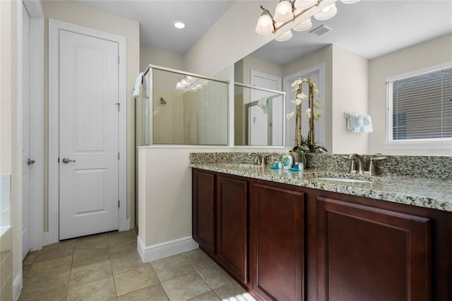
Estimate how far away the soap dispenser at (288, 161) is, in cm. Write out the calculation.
Edge pixels: (288, 152), (288, 169)
Actual size ≈ 13.1 cm
Size in pixels = 169 - 152 = 17 px
Focal length ≈ 210 px
Distance from the camera = focal length · actual size / size in pixels = 210 · 13.1 / 17 = 161.8 cm
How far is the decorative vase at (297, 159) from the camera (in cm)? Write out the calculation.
Edge pixels: (290, 154), (305, 154)
Actual size ≈ 11.3 cm
Size in pixels = 305 - 290 = 15 px
Distance from the camera = focal length · actual size / size in pixels = 210 · 11.3 / 15 = 158.2 cm
